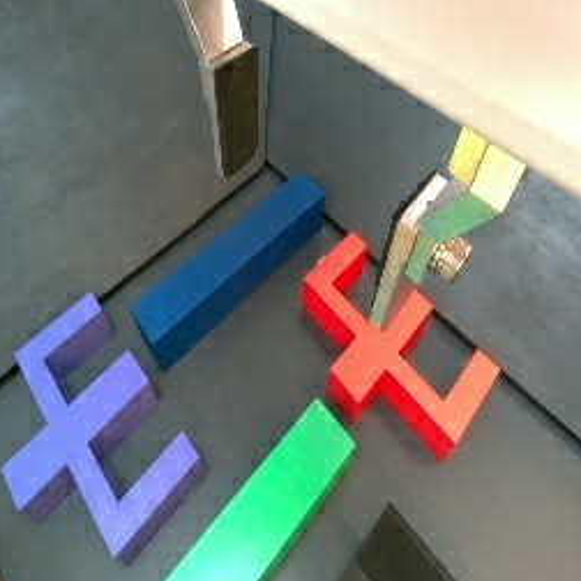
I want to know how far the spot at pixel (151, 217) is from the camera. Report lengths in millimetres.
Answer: 358 millimetres
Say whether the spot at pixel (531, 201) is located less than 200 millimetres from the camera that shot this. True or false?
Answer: false
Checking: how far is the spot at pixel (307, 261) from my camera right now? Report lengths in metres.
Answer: 0.370 metres
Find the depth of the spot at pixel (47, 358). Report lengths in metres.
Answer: 0.280 metres
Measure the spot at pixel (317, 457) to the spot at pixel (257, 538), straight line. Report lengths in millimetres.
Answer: 54 millimetres
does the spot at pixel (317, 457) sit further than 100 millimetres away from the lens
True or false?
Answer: true
